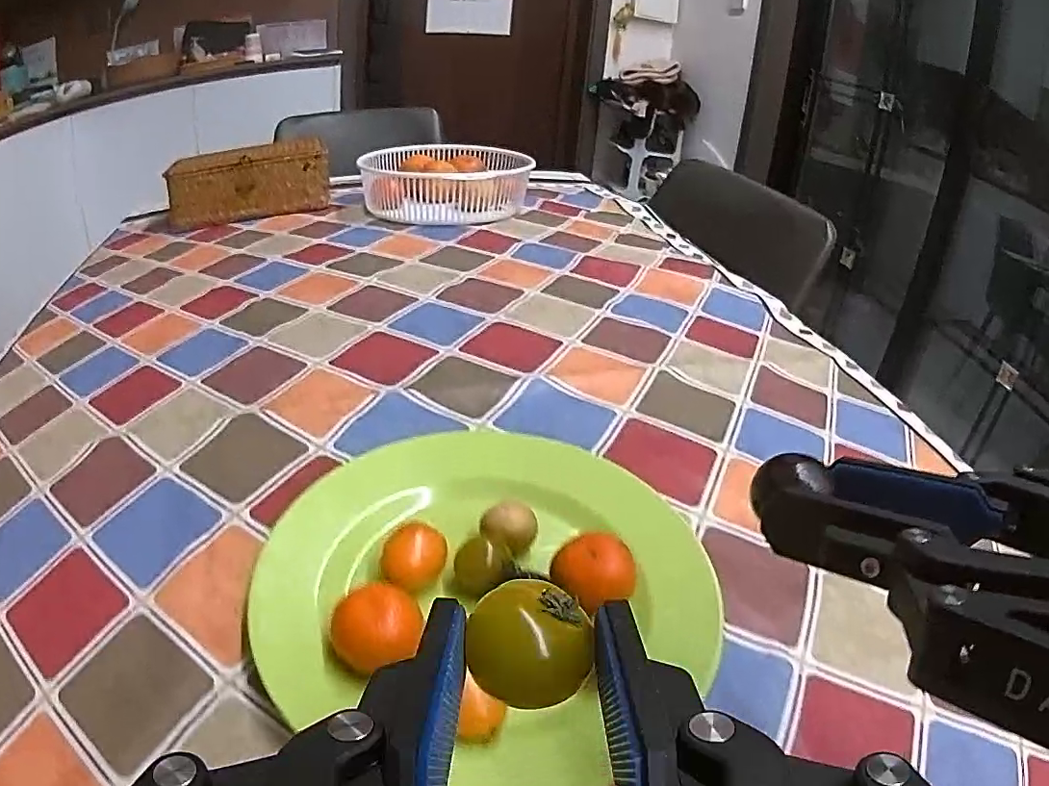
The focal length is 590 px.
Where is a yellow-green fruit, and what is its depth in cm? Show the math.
Pixel: (527, 635)
Edge pixels: (528, 579), (528, 708)
Size in the image = 708 - 579 = 129 px
True size ≈ 2.6 cm
Distance from the camera = focal length * true size / size in the image = 590 * 2.6 / 129 = 11.9 cm
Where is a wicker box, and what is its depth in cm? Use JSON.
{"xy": [271, 179], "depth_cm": 73.0}
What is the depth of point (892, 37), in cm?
106.4
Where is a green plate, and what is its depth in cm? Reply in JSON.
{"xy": [544, 761], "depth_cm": 20.2}
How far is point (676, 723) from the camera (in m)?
0.078
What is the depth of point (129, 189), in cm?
140.5
